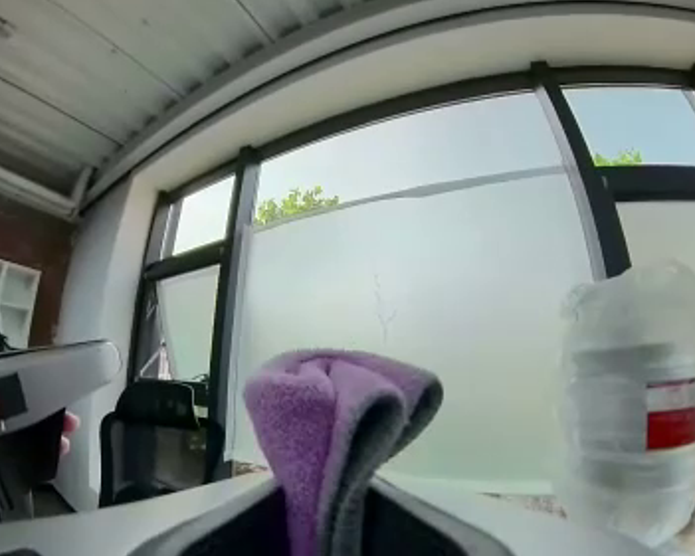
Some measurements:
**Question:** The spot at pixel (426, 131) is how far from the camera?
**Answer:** 1405 millimetres

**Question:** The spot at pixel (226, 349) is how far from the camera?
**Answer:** 1420 millimetres

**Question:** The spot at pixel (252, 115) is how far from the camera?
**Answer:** 1563 millimetres

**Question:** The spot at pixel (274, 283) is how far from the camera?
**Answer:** 1478 millimetres

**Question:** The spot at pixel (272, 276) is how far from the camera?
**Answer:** 1500 millimetres

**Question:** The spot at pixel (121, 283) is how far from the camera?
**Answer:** 1772 millimetres

